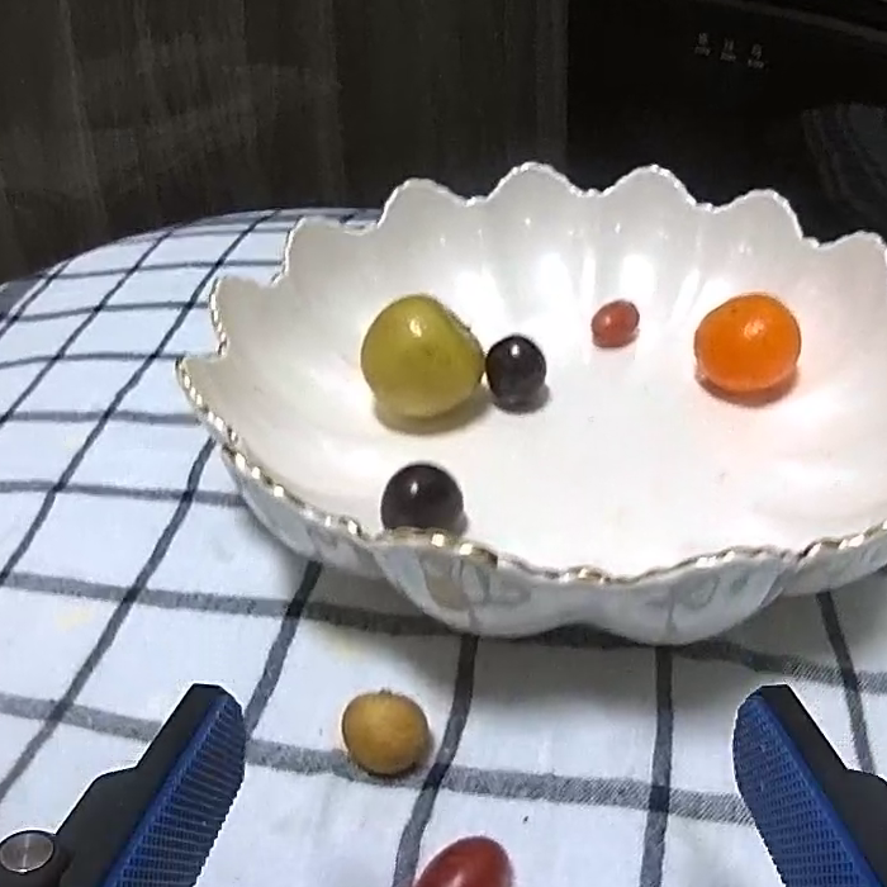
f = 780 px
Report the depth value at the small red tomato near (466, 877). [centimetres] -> Approximately 16.3 centimetres.
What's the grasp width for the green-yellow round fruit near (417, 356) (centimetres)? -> Approximately 4.7 centimetres.
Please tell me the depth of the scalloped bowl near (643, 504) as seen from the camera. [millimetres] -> Approximately 273 millimetres.
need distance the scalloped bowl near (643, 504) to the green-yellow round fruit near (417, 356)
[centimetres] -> Approximately 10.0 centimetres.
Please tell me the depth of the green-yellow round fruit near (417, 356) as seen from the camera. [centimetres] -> Approximately 28.9 centimetres.
